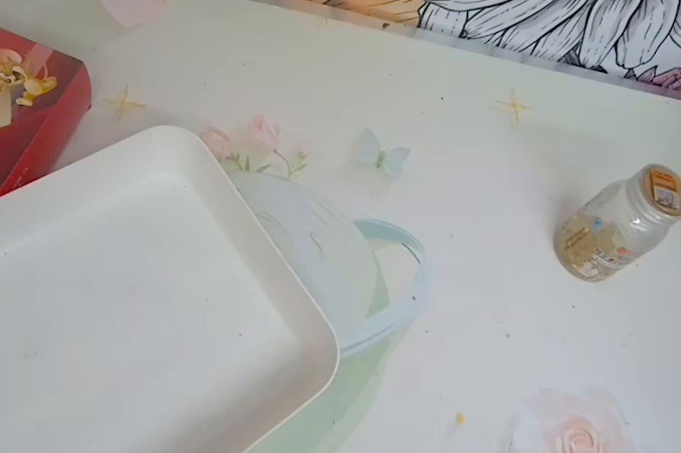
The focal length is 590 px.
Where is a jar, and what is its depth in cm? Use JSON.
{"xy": [631, 213], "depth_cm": 39.9}
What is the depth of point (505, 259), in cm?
45.1
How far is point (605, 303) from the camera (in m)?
0.456
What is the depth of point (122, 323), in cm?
34.9
